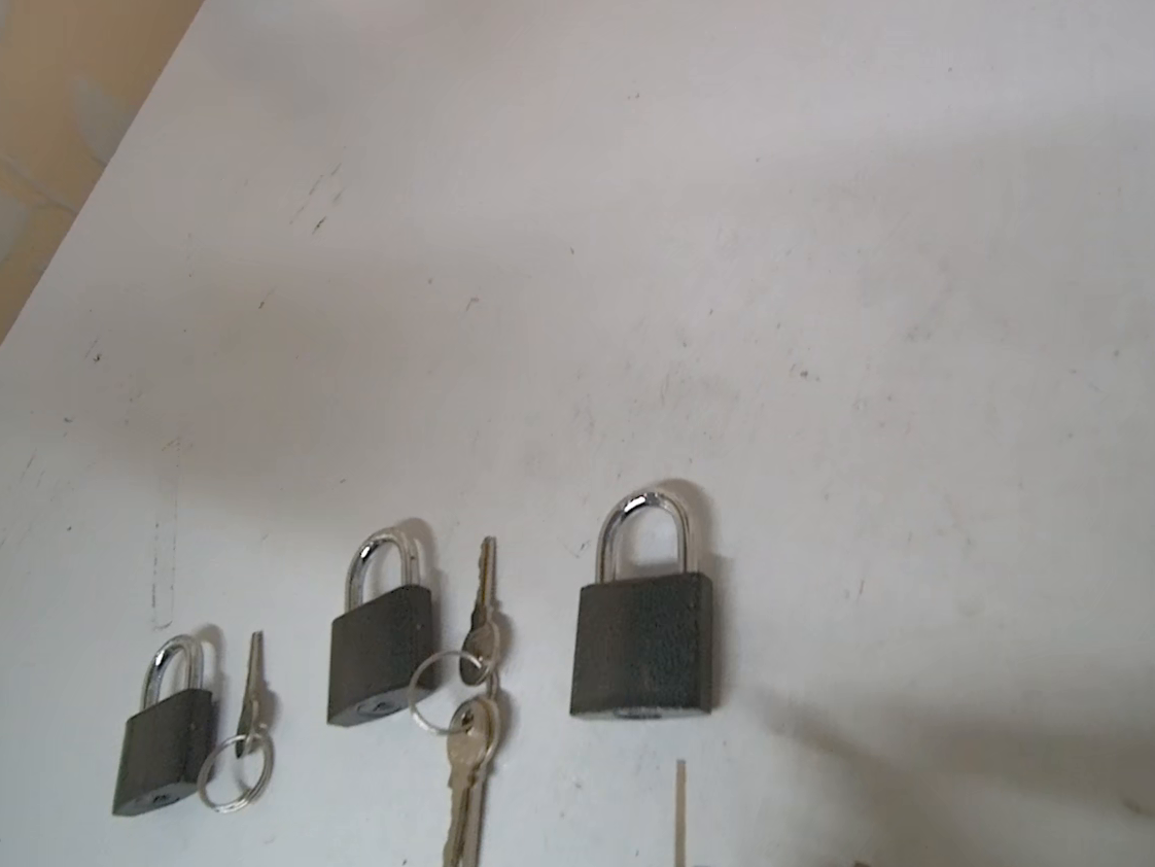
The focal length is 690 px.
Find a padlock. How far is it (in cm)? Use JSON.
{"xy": [641, 655], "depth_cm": 15.2}
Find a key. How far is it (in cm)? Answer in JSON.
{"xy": [677, 815], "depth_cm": 14.5}
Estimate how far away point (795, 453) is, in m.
0.164
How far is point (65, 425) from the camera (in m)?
0.364
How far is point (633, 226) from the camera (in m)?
0.219
